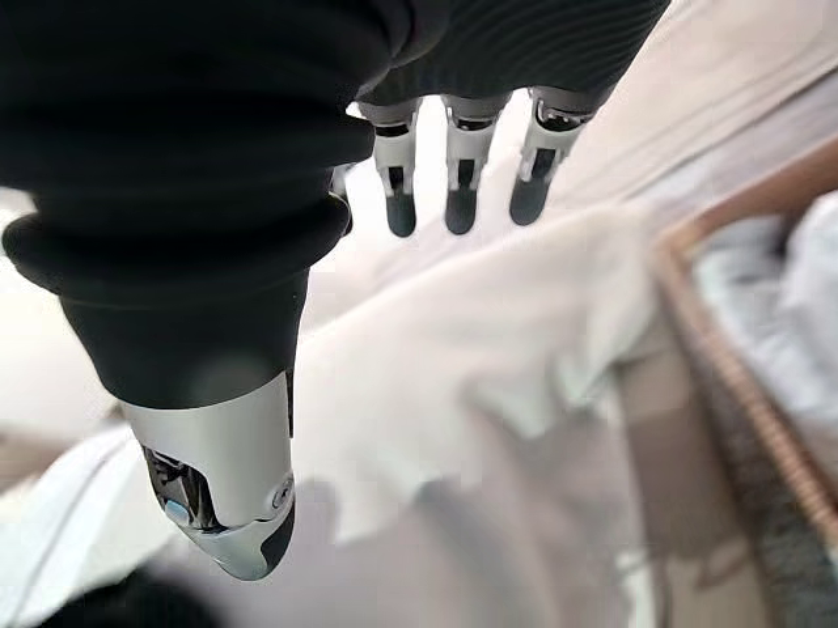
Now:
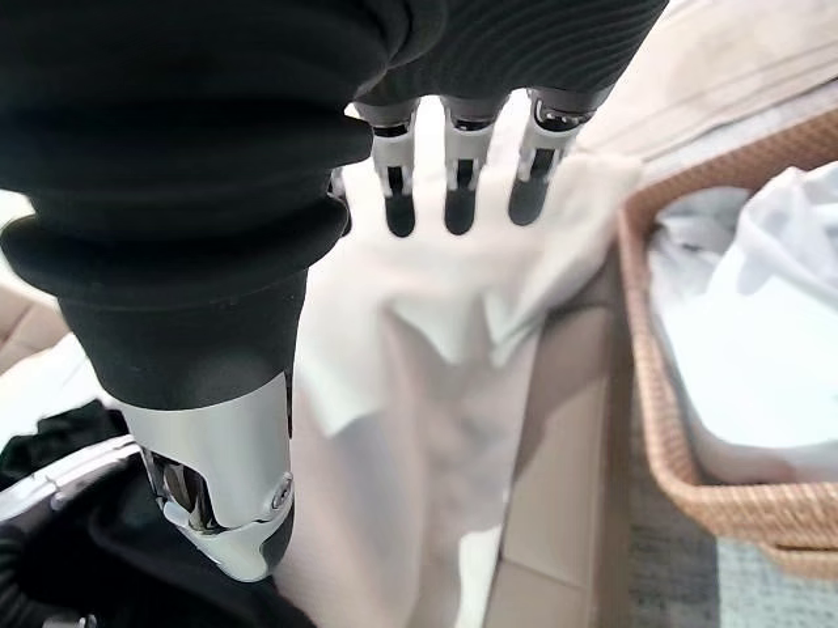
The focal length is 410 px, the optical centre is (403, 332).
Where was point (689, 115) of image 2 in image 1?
[659, 152]
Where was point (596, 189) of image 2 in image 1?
[622, 234]
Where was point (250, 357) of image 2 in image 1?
on the gripper
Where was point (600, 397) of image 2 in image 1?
[704, 448]
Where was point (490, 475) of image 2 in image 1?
[618, 562]
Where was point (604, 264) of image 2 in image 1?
[655, 309]
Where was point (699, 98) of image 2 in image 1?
[665, 135]
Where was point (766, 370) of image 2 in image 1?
out of view
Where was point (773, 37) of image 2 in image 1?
[719, 71]
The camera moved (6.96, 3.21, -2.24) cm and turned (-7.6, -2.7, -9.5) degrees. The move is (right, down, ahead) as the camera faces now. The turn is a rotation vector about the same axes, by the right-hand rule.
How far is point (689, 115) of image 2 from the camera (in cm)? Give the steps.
Same point in image 1: (659, 152)
Lens distortion: small
Corrected for the turn = (659, 152) rotated by (7.6, 2.7, 9.5) degrees = (739, 128)
Disparity in x = 739 − 689 = 50 px
Pixels from centre = 739 − 403 = 336 px
Depth = (focal length × move right − pixels from centre × move ahead) / disparity = (410 × 6.96 − 336 × (-2.24)) / 50 = (2853.6 − (-752.64)) / 50 = 3606.24 / 50 = 72.1 cm
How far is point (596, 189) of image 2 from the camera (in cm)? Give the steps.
Same point in image 1: (622, 234)
Lens distortion: small
Corrected for the turn = (622, 234) rotated by (7.6, 2.7, 9.5) degrees = (675, 213)
Disparity in x = 675 − 596 = 79 px
Pixels from centre = 675 − 403 = 272 px
Depth = (focal length × move right − pixels from centre × move ahead) / disparity = (410 × 6.96 − 272 × (-2.24)) / 79 = (2853.6 − (-609.28)) / 79 = 3462.88 / 79 = 43.8 cm
